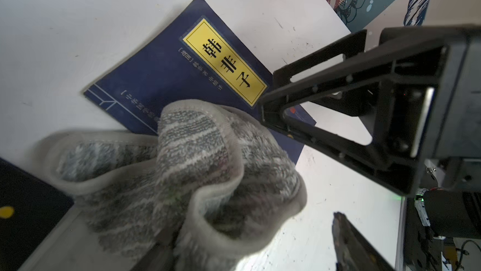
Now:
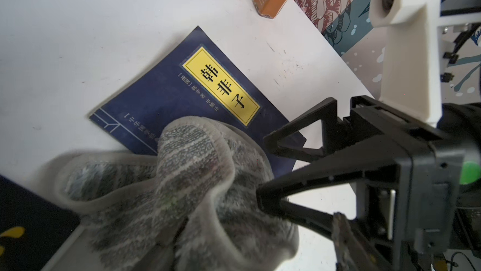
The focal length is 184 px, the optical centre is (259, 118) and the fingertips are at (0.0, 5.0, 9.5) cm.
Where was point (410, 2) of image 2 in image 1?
out of view
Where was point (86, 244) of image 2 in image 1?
[83, 225]
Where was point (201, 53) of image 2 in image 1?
[203, 26]
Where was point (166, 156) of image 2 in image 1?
[170, 144]
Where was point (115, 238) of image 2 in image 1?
[114, 220]
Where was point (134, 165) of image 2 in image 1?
[132, 146]
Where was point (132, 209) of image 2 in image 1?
[131, 191]
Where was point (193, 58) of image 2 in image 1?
[194, 31]
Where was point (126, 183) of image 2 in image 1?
[124, 163]
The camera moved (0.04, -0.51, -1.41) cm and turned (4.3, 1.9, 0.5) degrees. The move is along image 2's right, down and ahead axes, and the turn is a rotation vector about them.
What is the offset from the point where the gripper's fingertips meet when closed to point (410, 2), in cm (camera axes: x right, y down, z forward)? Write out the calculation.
Match in image 1: out of view, so can't triangulate
Depth by eye ≈ 9.0 cm
Right of the camera ≈ 7.4 cm
Down from the camera ≈ -5.3 cm
From the fingertips = (right, down, depth) − fingertips = (7.4, -5.3, 9.0) − (0.0, 5.0, 9.5) = (7.4, -10.3, -0.5) cm
Between the fingers? no
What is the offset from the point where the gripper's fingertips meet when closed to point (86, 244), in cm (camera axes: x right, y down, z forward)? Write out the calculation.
Match in image 1: (83, 225)
Lens distortion: small
With the camera's turn undone = (83, 225) rotated by (-4.3, -1.9, -0.5) degrees = (63, 250)
Disparity in x = 63 − 86 = -23 px
Pixels from centre = 63 − 259 = -196 px
Depth = (focal length × move right − pixels from centre × move ahead) ÷ disparity = (184 × 0.04 − (-196) × (-1.41)) ÷ (-23) = (7.36 − 276.36) ÷ (-23) = -269 ÷ (-23) = 11.7 cm
Right of the camera ≈ -11.1 cm
Down from the camera ≈ 7.5 cm
From the fingertips = (right, down, depth) − fingertips = (-11.1, 7.5, 11.7) − (0.0, 5.0, 9.5) = (-11.1, 2.5, 2.2) cm
Between the fingers? no
